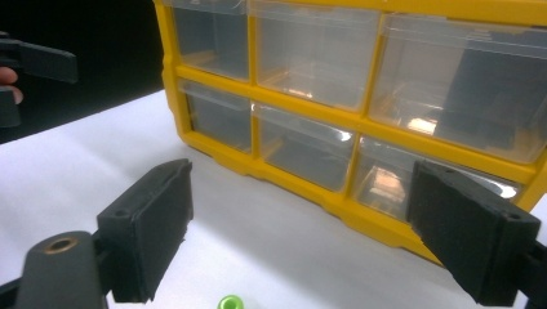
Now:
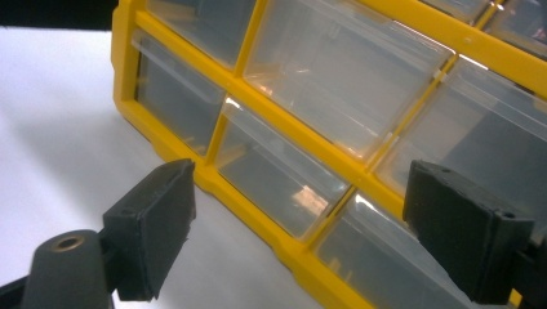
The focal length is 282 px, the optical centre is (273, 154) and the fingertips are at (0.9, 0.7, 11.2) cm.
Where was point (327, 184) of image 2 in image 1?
[338, 138]
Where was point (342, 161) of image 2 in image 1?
[342, 117]
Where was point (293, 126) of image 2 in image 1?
[301, 105]
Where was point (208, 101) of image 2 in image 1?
[240, 110]
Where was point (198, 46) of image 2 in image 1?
[223, 75]
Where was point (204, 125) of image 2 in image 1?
[245, 130]
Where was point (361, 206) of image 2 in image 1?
[367, 144]
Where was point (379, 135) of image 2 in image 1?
[364, 88]
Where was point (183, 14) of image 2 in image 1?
[207, 57]
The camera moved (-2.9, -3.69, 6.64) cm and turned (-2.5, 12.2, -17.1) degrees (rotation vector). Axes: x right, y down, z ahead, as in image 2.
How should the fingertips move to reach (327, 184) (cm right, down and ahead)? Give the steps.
Match in image 1: (338, 138)
Lens distortion: small
Corrected for the turn = (338, 138) rotated by (2.5, -12.2, 17.1) degrees = (281, 137)
Shift in y = 137 − 184 = -47 px
Pixels from centre = 137 − 154 = -17 px
Depth = (focal length × move down − pixels from centre × move ahead) / shift = (282 × (-3.69) − (-17) × 6.64) / (-47) = (-1040.58 − (-112.88)) / (-47) = -927.7 / (-47) = 19.7 cm
Right of the camera = (x − centre x) × depth / focal length = (327 − 273) × 19.7 / 282 = 3.8 cm
Down from the camera = (y − centre y) × depth / focal length = (184 − 154) × 19.7 / 282 = 2.1 cm
Offset = (right, down, depth) − fingertips = (3.8, 2.1, 19.7) − (0.9, 0.7, 11.2) = (2.9, 1.4, 8.5) cm
Between the fingers? no
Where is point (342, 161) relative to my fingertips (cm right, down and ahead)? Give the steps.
Match in image 1: (342, 117)
Lens distortion: small
Corrected for the turn = (342, 117) rotated by (2.5, -12.2, 17.1) degrees = (291, 119)
Shift in x = 291 − 342 = -51 px
Pixels from centre = 291 − 273 = 18 px
Depth = (focal length × move right − pixels from centre × move ahead) / shift = (282 × (-2.9) − 18 × 6.64) / (-51) = (-817.8 − 119.52) / (-51) = -937.32 / (-51) = 18.4 cm
Right of the camera = (x − centre x) × depth / focal length = (342 − 273) × 18.4 / 282 = 4.5 cm
Down from the camera = (y − centre y) × depth / focal length = (161 − 154) × 18.4 / 282 = 0.5 cm
Offset = (right, down, depth) − fingertips = (4.5, 0.5, 18.4) − (0.9, 0.7, 11.2) = (3.6, -0.2, 7.2) cm
Between the fingers? no
